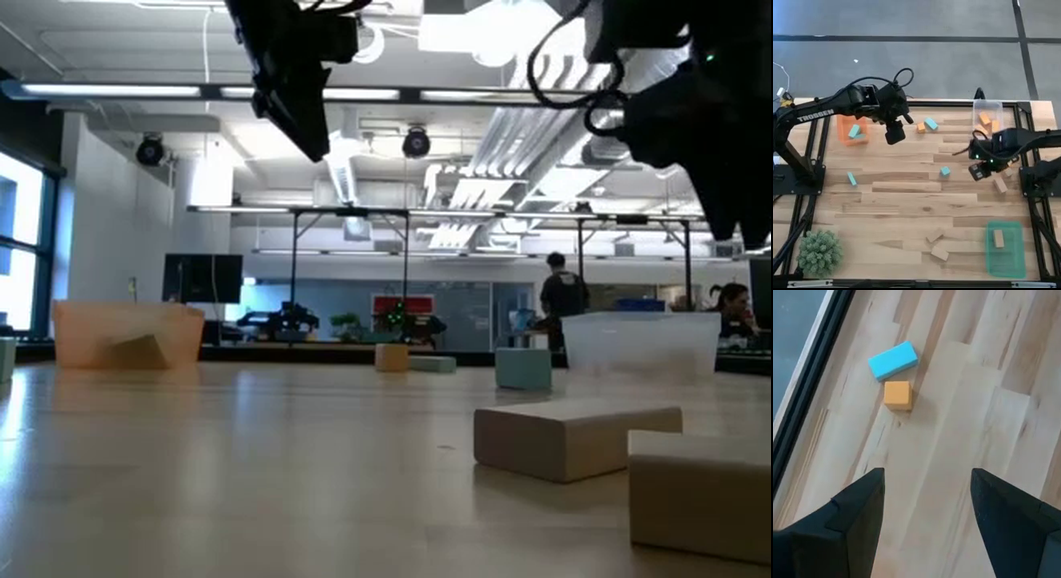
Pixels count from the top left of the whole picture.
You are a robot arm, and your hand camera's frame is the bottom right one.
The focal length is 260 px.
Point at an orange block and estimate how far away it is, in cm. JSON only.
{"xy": [898, 394], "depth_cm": 31.6}
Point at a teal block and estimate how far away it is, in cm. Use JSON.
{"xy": [893, 359], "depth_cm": 33.9}
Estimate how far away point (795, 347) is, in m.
1.39
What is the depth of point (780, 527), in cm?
34.7
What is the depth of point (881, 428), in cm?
34.4
